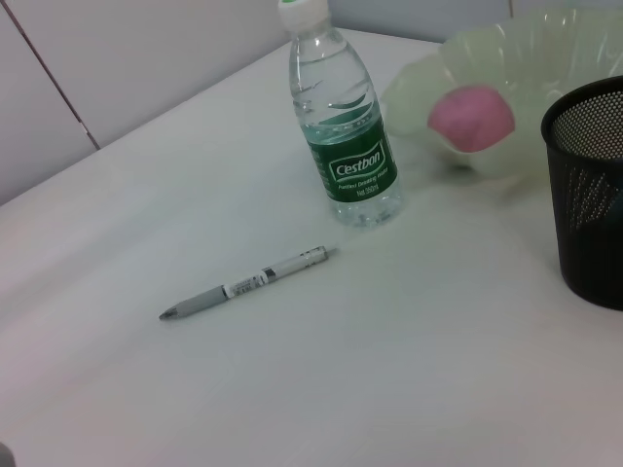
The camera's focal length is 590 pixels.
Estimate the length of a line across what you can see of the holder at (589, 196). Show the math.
True size ≈ 12.1 cm
Edges: (582, 87), (582, 298)
Size in the image = 298 - 87 = 211 px
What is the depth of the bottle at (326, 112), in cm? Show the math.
True size ≈ 6.0 cm
Edges: (298, 122), (376, 96)
Size in the image = sqrt((376 - 298)^2 + (122 - 96)^2) = 82 px
Distance from the camera = focal length * true size / size in the image = 590 * 6.0 / 82 = 43.2 cm
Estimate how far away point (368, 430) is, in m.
0.328
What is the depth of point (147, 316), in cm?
47.7
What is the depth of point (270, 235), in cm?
51.1
